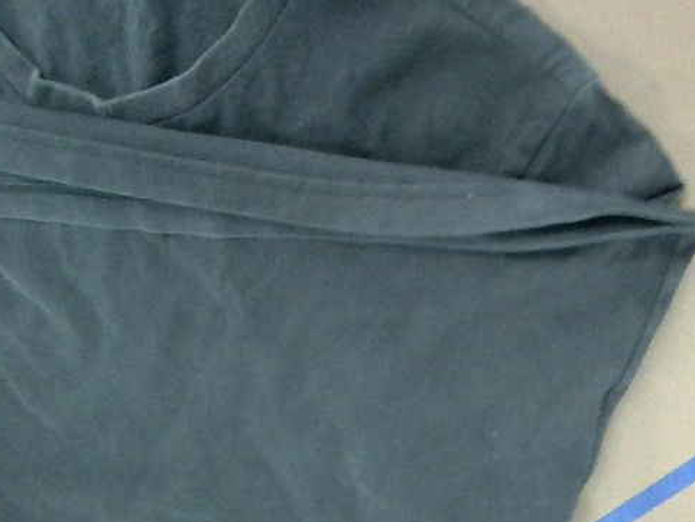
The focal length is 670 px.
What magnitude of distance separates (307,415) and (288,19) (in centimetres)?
18.4

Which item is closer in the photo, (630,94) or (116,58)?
(630,94)

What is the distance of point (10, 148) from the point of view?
0.351m

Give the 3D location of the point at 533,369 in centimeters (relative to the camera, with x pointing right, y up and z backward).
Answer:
(8.3, -4.8, -29.4)

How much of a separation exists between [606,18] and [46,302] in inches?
12.07

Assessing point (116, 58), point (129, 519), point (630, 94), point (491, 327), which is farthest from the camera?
point (129, 519)

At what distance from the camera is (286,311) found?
32.5cm

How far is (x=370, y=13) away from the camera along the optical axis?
287 mm

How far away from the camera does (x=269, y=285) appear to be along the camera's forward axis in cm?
32.6

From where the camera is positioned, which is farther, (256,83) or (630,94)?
(256,83)

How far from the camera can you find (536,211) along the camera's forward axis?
278 mm

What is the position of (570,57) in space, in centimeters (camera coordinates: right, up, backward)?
(9.0, 8.2, -26.8)

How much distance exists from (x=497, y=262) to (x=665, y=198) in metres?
0.073

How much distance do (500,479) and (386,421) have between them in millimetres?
60

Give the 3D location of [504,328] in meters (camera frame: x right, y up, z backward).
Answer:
(0.071, -0.031, -0.297)

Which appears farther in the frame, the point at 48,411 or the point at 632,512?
the point at 48,411

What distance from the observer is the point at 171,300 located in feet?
1.128

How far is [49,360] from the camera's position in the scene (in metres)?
0.373

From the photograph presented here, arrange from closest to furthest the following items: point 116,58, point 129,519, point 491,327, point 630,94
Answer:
1. point 630,94
2. point 491,327
3. point 116,58
4. point 129,519

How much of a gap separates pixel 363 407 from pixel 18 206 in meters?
0.207

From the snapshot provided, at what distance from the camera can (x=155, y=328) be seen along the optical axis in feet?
1.146

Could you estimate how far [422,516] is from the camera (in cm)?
32.1

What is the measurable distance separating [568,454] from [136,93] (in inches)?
10.41
